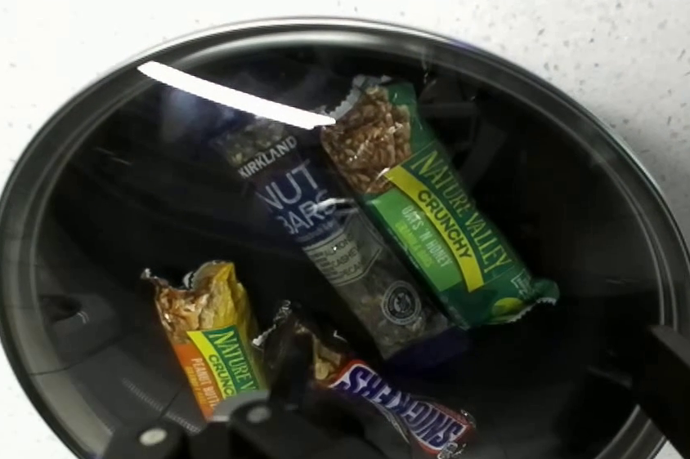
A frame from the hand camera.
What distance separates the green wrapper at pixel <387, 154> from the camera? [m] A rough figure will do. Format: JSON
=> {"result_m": 0.24}
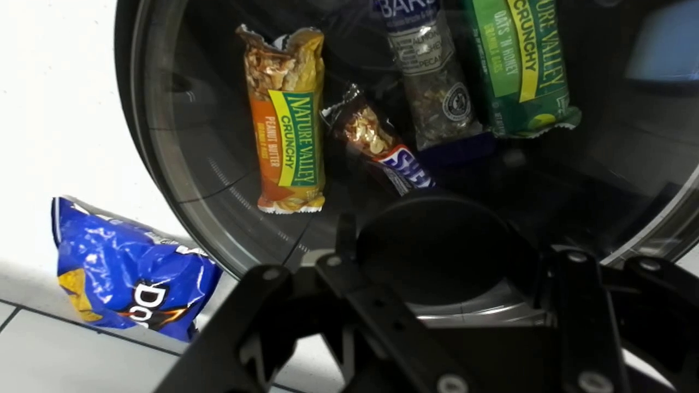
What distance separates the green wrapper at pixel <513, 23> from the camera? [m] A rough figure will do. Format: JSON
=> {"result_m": 0.19}
